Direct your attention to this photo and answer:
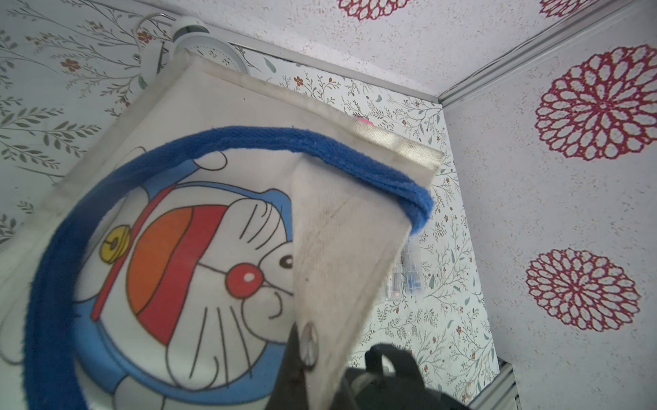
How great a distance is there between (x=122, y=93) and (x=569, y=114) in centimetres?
85.5

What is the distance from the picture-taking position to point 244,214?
142mm

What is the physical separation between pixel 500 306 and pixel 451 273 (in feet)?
0.80

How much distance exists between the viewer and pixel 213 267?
12.6 centimetres

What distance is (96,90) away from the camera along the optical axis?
0.893 ft

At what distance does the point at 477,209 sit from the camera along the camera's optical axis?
68.7 cm

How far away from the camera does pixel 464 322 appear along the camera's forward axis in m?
0.55

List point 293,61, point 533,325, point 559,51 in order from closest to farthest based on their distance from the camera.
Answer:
point 293,61
point 559,51
point 533,325

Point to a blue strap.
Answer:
[249,136]

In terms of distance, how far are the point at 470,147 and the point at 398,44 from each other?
388 mm

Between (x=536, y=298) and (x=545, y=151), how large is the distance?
346 mm

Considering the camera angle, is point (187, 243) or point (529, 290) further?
point (529, 290)

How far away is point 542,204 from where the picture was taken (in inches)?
22.32

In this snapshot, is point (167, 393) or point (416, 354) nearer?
point (167, 393)

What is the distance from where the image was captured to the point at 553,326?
0.56 metres

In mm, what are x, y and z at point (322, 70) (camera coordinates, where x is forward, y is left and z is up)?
(458, -19, 249)

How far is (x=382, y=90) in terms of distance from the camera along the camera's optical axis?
54.1cm

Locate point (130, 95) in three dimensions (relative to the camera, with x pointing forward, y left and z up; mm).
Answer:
(288, 229, 127)
